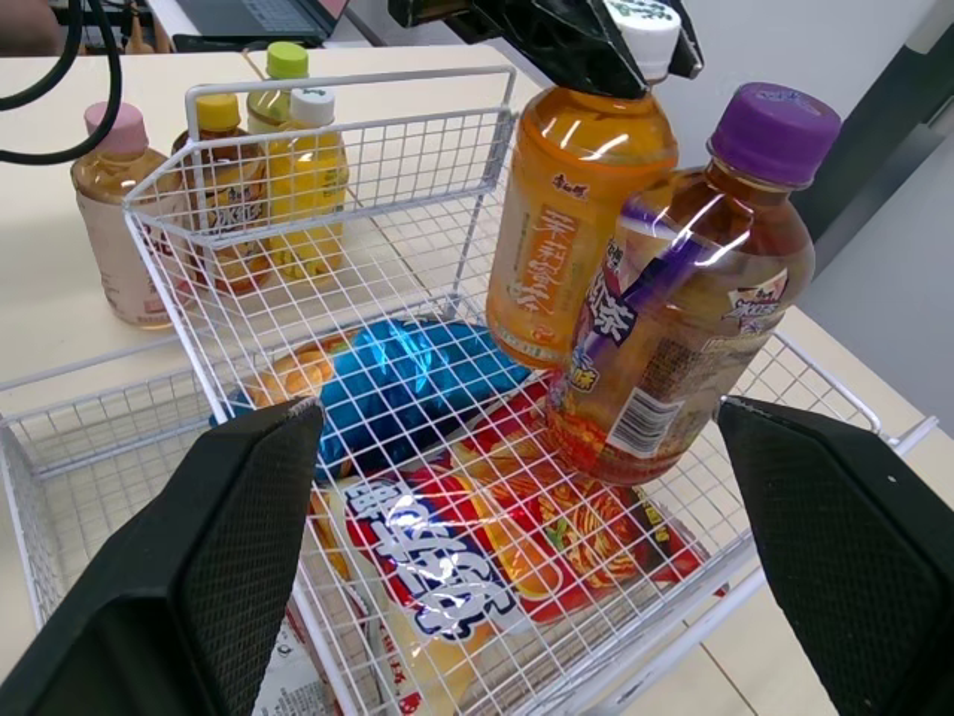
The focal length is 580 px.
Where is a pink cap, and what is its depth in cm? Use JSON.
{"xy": [127, 137], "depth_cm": 34.4}
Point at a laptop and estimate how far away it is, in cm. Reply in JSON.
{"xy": [286, 23], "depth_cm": 110.4}
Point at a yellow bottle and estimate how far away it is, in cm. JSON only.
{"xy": [306, 164], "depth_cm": 41.9}
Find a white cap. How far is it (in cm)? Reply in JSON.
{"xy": [313, 103], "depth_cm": 40.8}
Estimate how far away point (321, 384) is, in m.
0.321
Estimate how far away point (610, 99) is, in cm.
20.8
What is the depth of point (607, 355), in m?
0.226
